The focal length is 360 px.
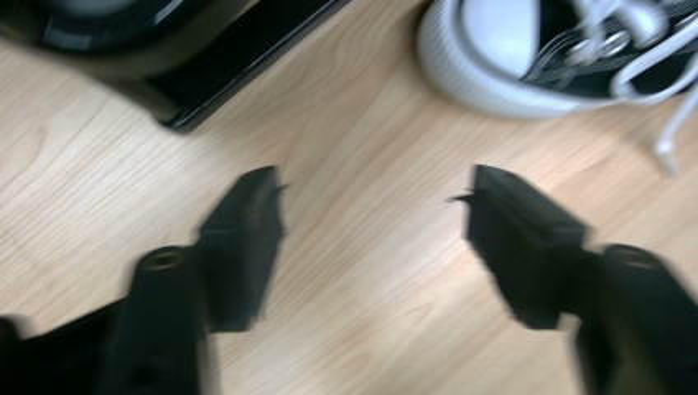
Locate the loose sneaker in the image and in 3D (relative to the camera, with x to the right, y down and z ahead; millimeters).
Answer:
(502, 58), at (77, -70, 178)

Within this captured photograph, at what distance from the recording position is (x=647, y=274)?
0.064m

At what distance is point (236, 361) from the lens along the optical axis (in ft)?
0.692

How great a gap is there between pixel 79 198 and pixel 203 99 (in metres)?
0.094

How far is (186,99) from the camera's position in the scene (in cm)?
20.3

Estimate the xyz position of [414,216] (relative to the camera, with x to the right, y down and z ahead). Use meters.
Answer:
(0.040, 0.011, 0.219)

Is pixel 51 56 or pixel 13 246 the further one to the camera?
pixel 13 246

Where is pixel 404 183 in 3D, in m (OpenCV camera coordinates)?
(0.034, -0.009, 0.219)

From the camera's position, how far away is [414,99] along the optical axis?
22.1 cm

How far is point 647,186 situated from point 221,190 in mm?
268

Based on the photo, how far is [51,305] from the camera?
0.207 meters

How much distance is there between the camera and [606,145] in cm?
22.6

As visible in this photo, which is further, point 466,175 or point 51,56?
point 466,175

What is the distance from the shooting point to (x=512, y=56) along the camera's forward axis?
0.178 m

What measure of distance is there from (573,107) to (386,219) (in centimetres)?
12.1

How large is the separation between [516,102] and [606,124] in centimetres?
8.2

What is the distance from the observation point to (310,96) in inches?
8.58

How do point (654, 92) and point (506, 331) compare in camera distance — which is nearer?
point (654, 92)
